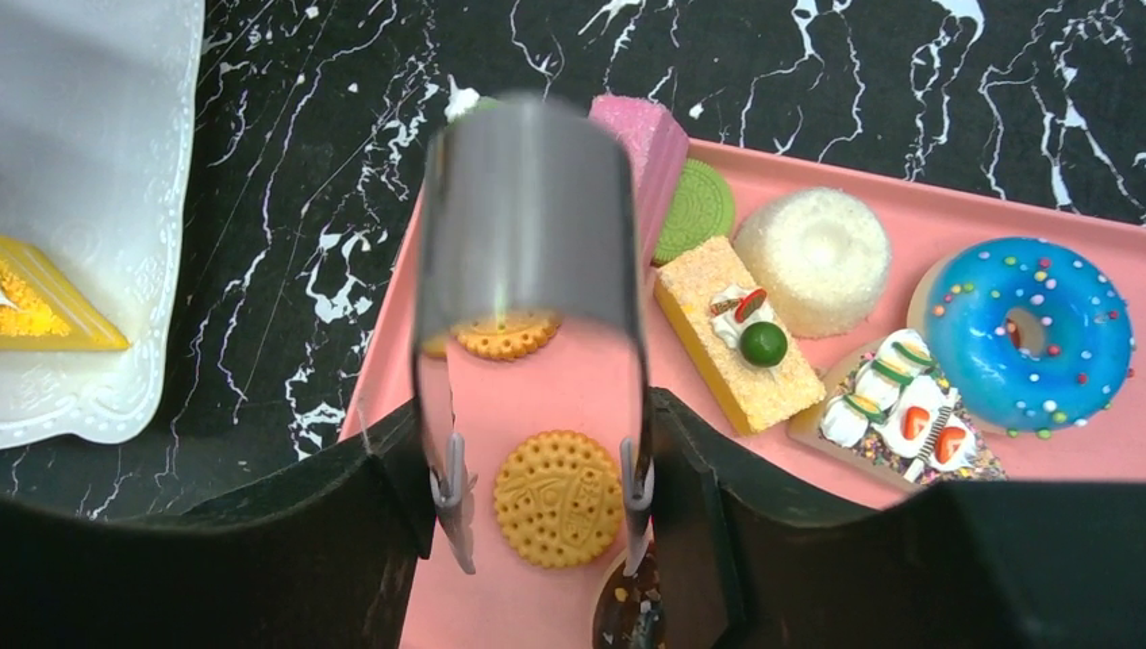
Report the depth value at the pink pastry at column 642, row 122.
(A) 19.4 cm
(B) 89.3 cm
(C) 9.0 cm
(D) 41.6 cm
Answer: (A) 19.4 cm
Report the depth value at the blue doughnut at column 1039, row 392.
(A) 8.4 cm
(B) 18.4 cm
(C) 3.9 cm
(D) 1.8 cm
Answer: (B) 18.4 cm
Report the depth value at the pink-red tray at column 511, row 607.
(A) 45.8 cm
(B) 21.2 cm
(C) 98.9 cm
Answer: (B) 21.2 cm
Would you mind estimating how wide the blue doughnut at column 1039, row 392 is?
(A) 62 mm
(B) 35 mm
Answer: (A) 62 mm
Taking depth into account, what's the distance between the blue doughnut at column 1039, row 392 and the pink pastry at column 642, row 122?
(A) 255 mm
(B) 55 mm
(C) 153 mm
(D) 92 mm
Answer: (C) 153 mm
